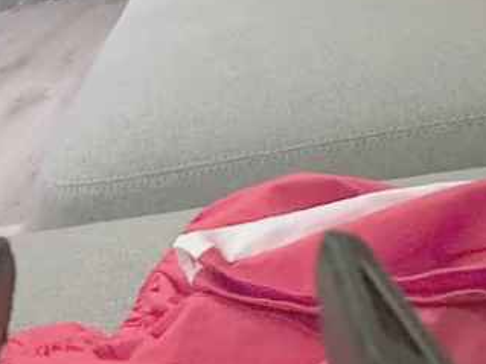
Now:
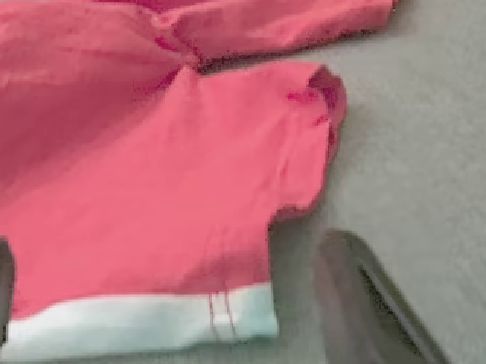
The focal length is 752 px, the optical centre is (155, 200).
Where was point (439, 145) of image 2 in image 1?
out of view
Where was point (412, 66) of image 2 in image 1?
out of view
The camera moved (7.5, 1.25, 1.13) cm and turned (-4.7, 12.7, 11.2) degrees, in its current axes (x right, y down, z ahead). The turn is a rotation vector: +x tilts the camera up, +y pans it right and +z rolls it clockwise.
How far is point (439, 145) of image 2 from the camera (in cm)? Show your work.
Match in image 1: out of view, so can't triangulate
Depth ≈ 25.8 cm
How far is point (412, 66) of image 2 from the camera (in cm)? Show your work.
Match in image 1: out of view, so can't triangulate
Depth ≈ 30.9 cm
